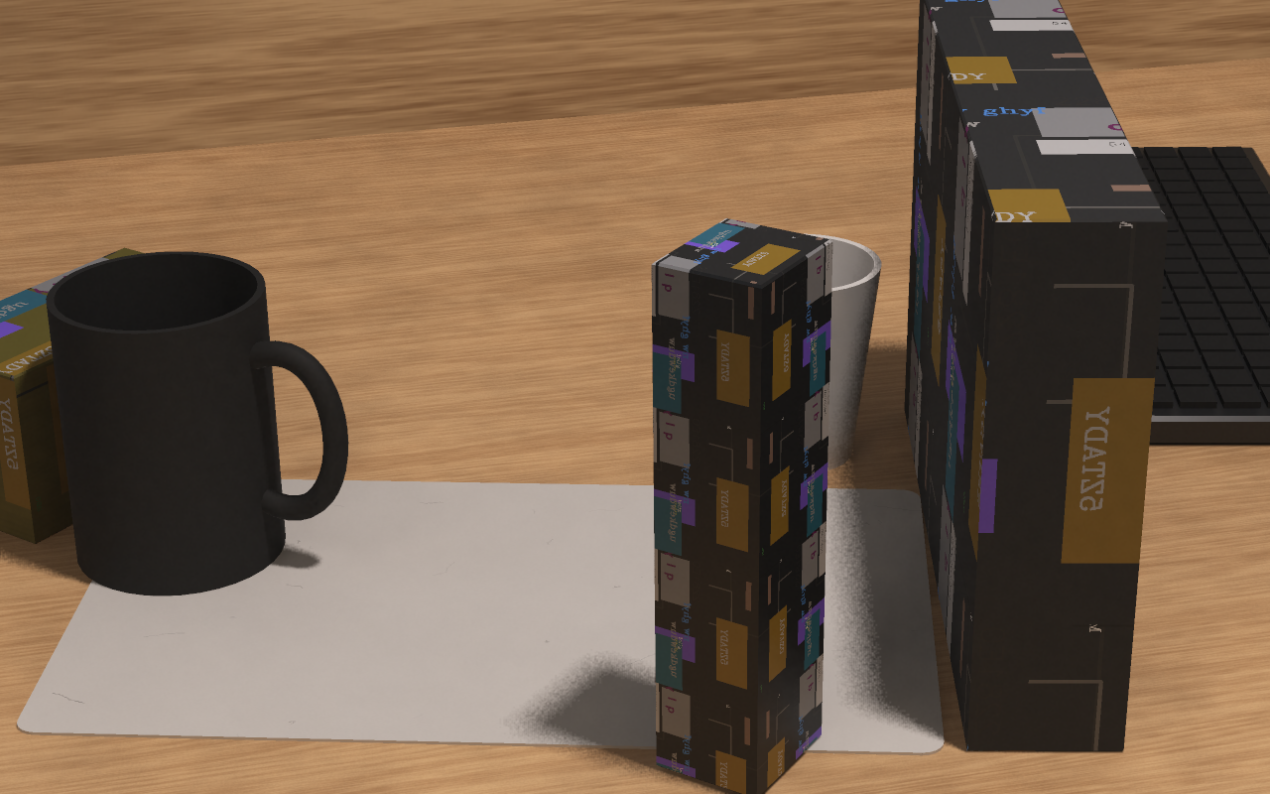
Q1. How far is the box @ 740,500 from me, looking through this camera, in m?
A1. 0.784 metres

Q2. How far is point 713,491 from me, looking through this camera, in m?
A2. 0.788 metres

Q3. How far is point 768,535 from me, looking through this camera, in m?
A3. 0.791 metres

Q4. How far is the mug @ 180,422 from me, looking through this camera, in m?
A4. 0.930 metres

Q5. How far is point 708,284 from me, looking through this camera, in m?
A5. 0.759 metres

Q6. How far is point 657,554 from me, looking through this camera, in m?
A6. 0.811 metres

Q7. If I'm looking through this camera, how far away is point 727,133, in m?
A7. 1.461 metres

